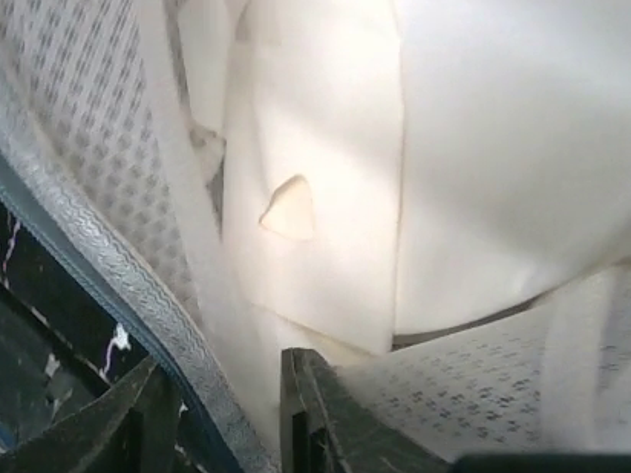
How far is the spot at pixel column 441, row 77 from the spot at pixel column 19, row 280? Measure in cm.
In the real scene, the spot at pixel column 441, row 77 and the spot at pixel column 19, row 280 are separated by 21.5 cm, point to point.
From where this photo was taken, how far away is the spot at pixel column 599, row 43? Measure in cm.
The depth at the spot at pixel column 599, row 43 is 17.4 cm.
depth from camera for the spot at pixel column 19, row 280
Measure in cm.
In camera coordinates, the spot at pixel column 19, row 280 has a depth of 30.0 cm.
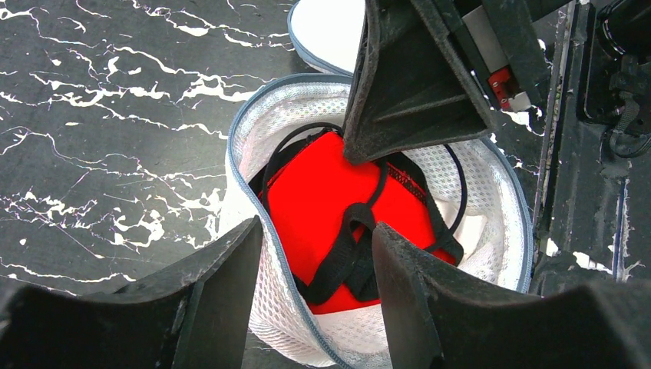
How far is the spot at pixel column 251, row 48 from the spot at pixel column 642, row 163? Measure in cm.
In the real scene, the spot at pixel column 251, row 48 and the spot at pixel column 642, row 163 are separated by 37.9 cm, point to point.
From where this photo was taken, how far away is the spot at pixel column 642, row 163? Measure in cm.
The depth at the spot at pixel column 642, row 163 is 30.6 cm.
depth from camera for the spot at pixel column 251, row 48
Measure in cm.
In camera coordinates, the spot at pixel column 251, row 48 has a depth of 30.1 cm.
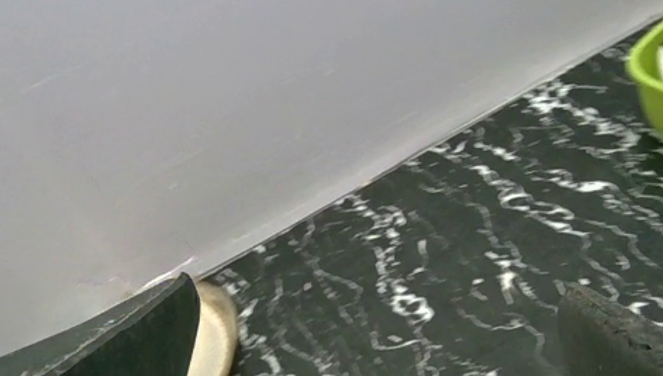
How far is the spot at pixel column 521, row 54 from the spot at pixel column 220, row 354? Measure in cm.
In the real scene, the spot at pixel column 521, row 54 and the spot at pixel column 220, row 354 are separated by 48.9 cm, point to point.
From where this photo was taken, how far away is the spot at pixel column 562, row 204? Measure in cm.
The depth at the spot at pixel column 562, row 204 is 56.6 cm.
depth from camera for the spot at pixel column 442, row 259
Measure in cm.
In camera coordinates, the spot at pixel column 442, row 259 has a depth of 55.9 cm.
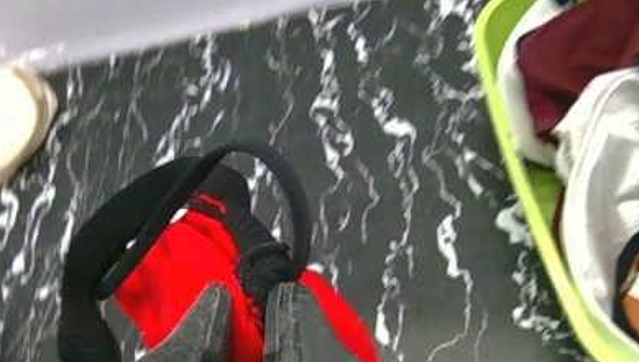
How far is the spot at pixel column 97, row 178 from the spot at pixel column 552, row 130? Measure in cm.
In the real scene, the spot at pixel column 97, row 178 and the spot at pixel column 552, row 130 are separated by 42.2 cm, point to point.
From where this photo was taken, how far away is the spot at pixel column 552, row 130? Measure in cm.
The depth at the spot at pixel column 552, row 130 is 47.5 cm.
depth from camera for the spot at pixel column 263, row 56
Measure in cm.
In camera coordinates, the spot at pixel column 263, row 56 has a depth of 72.0 cm.
